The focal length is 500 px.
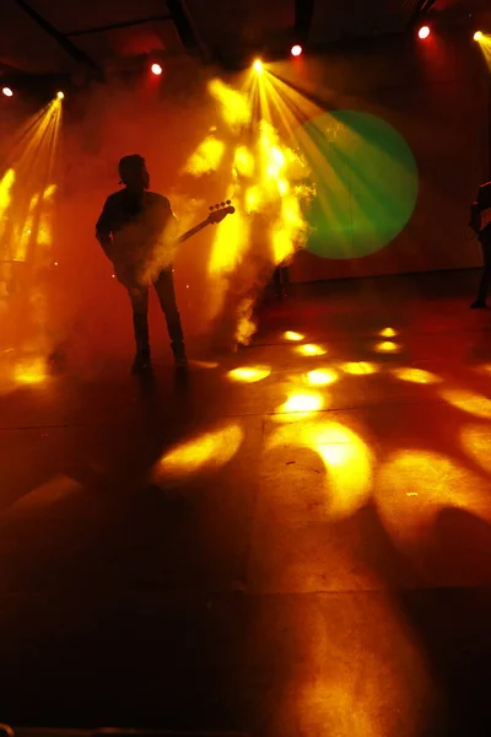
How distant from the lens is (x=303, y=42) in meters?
8.36

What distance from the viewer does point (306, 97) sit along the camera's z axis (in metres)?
9.11

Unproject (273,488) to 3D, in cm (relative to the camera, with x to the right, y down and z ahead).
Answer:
(12, 54, 227)

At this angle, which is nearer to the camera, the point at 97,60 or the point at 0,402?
the point at 0,402

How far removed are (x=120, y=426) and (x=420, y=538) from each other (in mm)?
1969

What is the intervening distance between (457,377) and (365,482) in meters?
1.67

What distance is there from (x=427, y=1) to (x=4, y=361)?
7.48 m

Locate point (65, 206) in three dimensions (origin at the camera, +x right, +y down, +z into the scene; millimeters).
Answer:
(-3325, -2985, 9336)

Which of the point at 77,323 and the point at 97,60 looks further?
the point at 97,60

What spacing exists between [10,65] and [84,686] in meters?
9.98

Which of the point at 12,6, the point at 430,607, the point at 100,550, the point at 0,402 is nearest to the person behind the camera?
the point at 430,607

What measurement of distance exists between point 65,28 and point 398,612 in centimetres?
858

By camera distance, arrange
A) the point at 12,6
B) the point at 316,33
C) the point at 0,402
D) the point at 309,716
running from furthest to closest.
the point at 316,33 > the point at 12,6 > the point at 0,402 > the point at 309,716

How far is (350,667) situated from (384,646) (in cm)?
12

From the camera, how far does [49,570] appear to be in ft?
5.94

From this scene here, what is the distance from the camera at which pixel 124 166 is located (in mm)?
3973

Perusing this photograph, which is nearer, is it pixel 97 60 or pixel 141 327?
pixel 141 327

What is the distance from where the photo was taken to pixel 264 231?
868cm

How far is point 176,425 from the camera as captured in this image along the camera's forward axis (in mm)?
3111

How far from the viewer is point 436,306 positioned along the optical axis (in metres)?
6.48

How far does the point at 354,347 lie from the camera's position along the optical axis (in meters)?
4.66

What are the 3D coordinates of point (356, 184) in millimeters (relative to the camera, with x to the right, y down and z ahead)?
(2119, -3501, 9633)

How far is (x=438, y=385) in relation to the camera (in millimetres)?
3416
